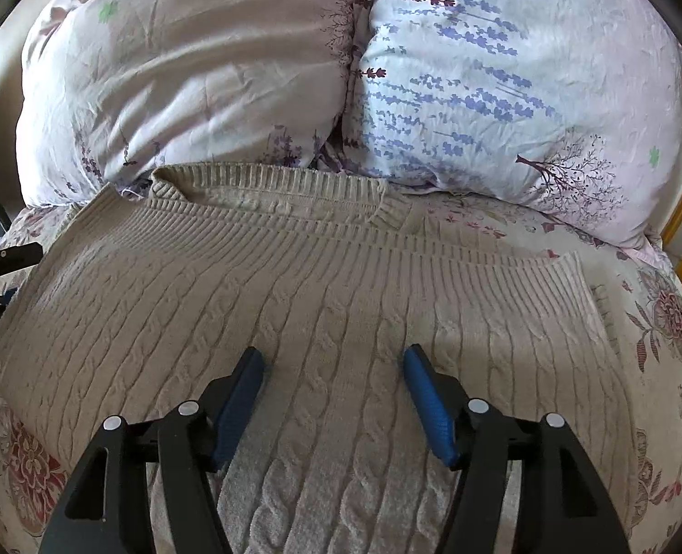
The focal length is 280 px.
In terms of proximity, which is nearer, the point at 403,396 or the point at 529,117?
the point at 403,396

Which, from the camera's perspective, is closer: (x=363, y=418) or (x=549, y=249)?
(x=363, y=418)

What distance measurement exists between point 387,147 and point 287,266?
12.9 centimetres

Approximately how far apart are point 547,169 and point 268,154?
234 mm

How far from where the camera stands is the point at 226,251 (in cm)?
16.4

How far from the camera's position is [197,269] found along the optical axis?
148mm

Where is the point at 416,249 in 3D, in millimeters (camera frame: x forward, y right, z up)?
(180, 50, 18)

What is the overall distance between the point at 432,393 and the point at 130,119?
280 millimetres

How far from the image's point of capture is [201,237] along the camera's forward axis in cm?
17.4

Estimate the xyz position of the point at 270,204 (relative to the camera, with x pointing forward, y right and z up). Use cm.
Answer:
(20.3, -5.3, 5.4)

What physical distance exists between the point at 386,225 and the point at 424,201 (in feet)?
0.20

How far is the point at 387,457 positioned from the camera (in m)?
0.08

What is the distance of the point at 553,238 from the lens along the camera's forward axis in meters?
0.21

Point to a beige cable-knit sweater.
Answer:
(316, 304)

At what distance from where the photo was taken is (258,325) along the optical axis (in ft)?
0.41

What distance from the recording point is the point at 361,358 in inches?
4.57

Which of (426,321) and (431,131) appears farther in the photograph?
(431,131)

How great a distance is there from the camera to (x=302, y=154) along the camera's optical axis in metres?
0.21
